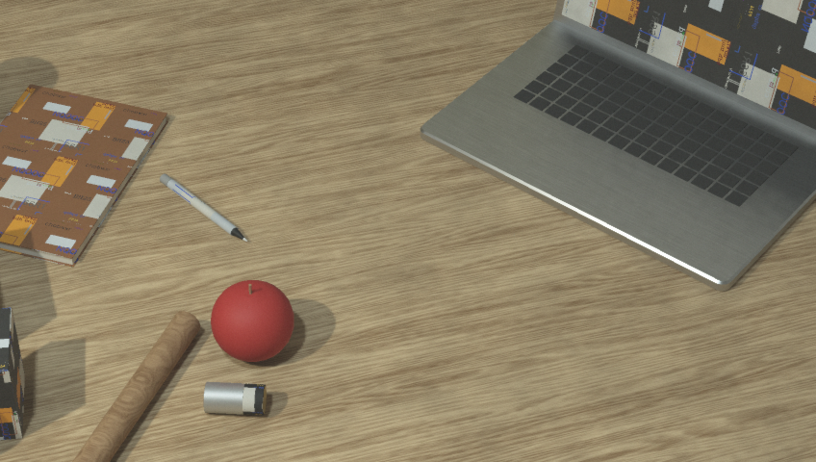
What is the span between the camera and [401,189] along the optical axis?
1.78m

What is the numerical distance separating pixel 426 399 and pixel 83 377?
297mm

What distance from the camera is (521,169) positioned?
1783 mm

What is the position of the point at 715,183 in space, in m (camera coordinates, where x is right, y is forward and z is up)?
(0.294, 1.769, 0.045)

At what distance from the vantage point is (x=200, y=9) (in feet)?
6.54

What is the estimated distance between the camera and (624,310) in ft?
5.45

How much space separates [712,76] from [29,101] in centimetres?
68.7

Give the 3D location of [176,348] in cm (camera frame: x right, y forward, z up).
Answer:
(-19.9, 159.3, -10.1)

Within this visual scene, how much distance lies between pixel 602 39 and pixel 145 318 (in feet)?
1.94

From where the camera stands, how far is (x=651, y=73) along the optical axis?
6.220 feet

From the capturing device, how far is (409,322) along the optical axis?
1.65 metres

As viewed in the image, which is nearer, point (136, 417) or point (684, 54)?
point (136, 417)

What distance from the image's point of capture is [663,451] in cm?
153.9

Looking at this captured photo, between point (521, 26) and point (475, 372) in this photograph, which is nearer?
point (475, 372)

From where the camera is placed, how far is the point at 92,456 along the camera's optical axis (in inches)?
58.99

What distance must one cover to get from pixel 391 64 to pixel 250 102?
155 mm
